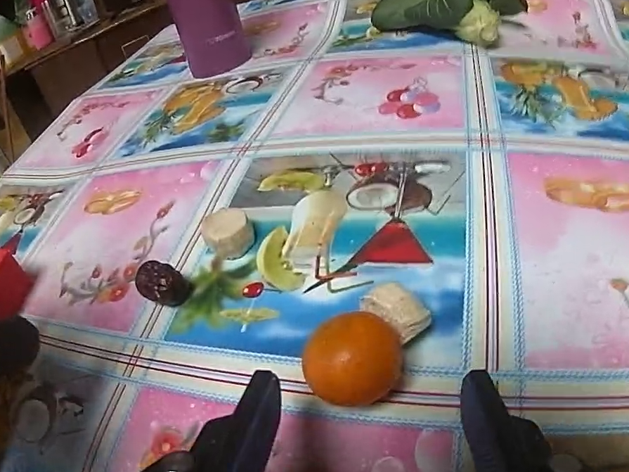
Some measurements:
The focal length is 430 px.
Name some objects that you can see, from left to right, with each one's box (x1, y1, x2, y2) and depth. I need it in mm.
1. pink bottle: [22, 6, 54, 51]; 1126 mm
2. beige cut food piece: [200, 208, 254, 259]; 189 mm
3. orange fruit: [302, 312, 403, 407]; 125 mm
4. beige cut food piece: [360, 282, 432, 344]; 142 mm

